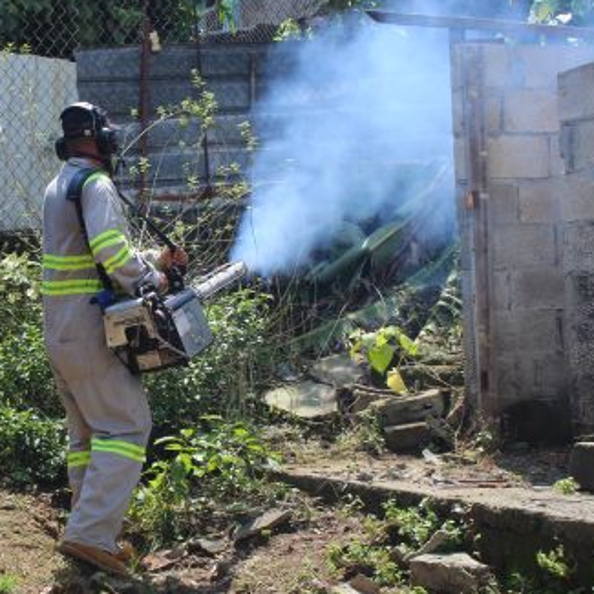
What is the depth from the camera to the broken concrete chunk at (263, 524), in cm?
715.6
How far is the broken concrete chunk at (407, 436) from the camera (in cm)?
808.6
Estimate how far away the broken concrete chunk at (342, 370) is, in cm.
896.1
